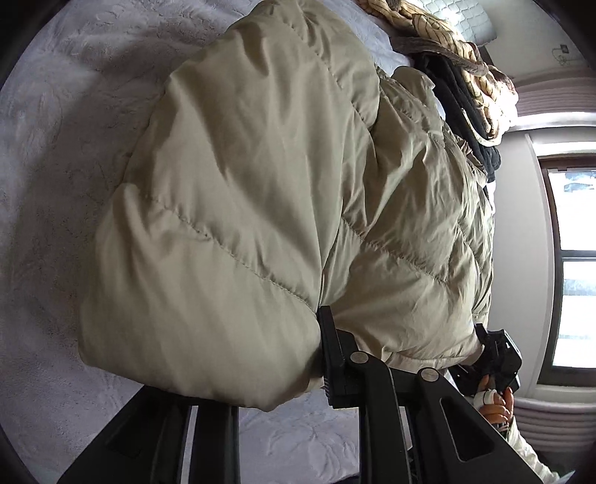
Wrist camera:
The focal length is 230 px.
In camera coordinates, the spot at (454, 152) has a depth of 17.3 centimetres.
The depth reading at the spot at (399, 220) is 13.9 centimetres.
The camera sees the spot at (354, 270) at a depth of 13.9 centimetres.
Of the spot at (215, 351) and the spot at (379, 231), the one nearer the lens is the spot at (215, 351).
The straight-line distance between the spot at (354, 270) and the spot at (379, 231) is 3.0 centimetres.
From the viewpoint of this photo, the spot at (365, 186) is 13.4 centimetres away.
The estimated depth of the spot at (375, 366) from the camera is 7.1 centimetres.
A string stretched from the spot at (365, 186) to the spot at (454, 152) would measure 13.2 centimetres.
